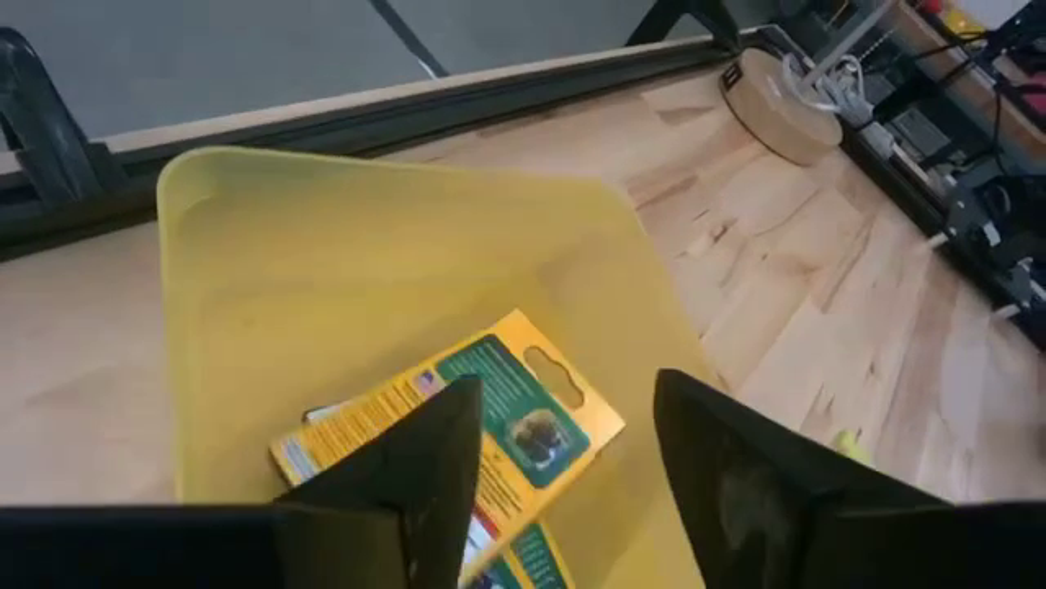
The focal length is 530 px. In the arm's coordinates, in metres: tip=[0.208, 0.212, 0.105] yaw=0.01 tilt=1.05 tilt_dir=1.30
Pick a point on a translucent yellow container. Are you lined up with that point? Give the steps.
Translucent yellow container: pixel (347, 260)
Spot straight below the gripper: (419, 524)
Offset right in the picture: about -0.048 m
Offset up in the picture: about 0.104 m
Picture right, in the arm's axes = (cos(yaw), sin(yaw)) = (cos(0.01), sin(0.01)) = (1.000, 0.010)
Picture up, in the arm's axes = (-sin(yaw), cos(yaw)) = (-0.010, 1.000)
Move = offset right * picture right + offset up * picture up = -0.048 * (1.000, 0.010) + 0.104 * (-0.010, 1.000) = (-0.049, 0.104) m
New position = tip + move = (0.208, 0.212) + (-0.049, 0.104) = (0.159, 0.316) m
Length of the move = sqrt((-0.049)^2 + 0.104^2) = 0.115 m
Lined up (within 0.02 m)? 0.115 >= 0.02, so no
